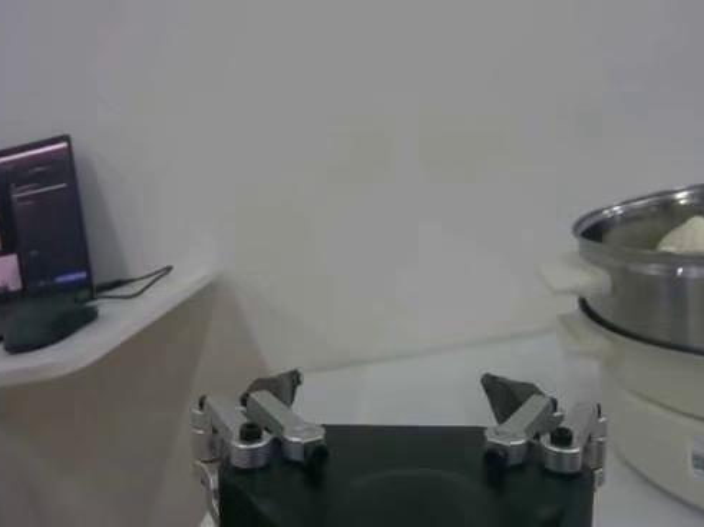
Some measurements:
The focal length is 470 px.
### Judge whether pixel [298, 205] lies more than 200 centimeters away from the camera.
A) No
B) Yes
A) No

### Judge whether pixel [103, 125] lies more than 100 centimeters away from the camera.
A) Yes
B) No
B) No

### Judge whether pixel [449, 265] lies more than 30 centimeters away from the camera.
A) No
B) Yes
B) Yes

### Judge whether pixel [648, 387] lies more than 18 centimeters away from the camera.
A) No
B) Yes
B) Yes

